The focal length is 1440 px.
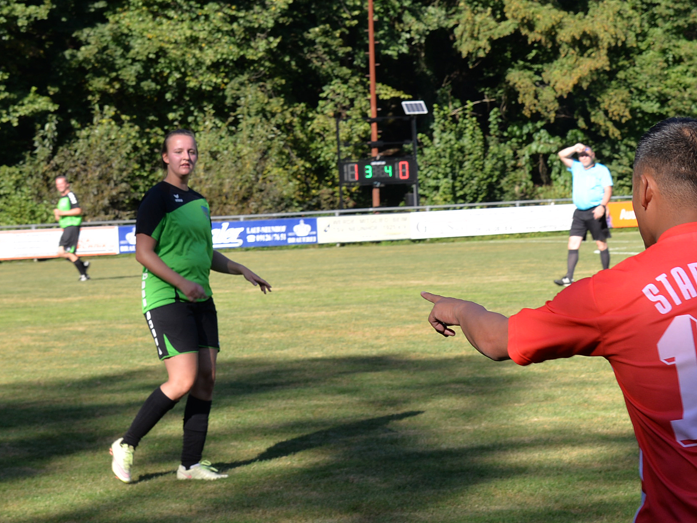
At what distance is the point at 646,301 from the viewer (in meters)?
3.38

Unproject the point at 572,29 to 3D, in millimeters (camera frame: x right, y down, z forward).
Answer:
(7734, -8016, 49417)

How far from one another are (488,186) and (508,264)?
1937 cm

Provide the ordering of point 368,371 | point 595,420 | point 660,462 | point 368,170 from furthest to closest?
point 368,170
point 368,371
point 595,420
point 660,462

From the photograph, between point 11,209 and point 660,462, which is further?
point 11,209

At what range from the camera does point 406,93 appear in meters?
53.1

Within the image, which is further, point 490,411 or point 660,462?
point 490,411

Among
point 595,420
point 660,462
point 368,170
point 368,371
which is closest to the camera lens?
point 660,462

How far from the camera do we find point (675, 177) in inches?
136

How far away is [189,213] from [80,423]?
293 centimetres

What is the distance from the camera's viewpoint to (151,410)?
9.40 metres

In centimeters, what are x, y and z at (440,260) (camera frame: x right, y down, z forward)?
(197, -2, 3072)

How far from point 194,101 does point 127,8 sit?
3.91m

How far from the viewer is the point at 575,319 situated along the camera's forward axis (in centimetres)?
348

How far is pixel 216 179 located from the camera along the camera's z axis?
42.8 meters

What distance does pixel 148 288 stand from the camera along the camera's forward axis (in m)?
9.66

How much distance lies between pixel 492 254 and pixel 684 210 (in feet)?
95.9

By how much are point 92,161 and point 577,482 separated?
3729 centimetres

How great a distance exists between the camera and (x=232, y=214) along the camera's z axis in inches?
1682

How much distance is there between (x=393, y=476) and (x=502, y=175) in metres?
39.8

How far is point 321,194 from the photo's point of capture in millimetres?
46103

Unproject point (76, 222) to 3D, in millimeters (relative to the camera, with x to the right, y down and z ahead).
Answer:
(-5896, -841, 32458)

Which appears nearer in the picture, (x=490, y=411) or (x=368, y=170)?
(x=490, y=411)
